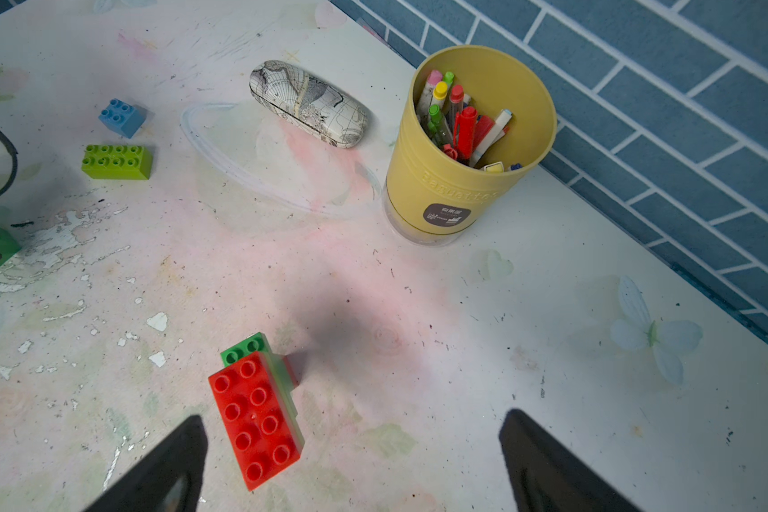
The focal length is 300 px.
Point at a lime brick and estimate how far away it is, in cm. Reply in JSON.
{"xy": [117, 161], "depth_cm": 35.7}
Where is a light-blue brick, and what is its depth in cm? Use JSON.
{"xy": [123, 117], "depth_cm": 37.8}
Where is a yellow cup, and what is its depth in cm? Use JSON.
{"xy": [448, 183], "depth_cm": 24.3}
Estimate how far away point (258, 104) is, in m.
0.424
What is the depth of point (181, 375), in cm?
30.8
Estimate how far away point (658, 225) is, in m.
0.383
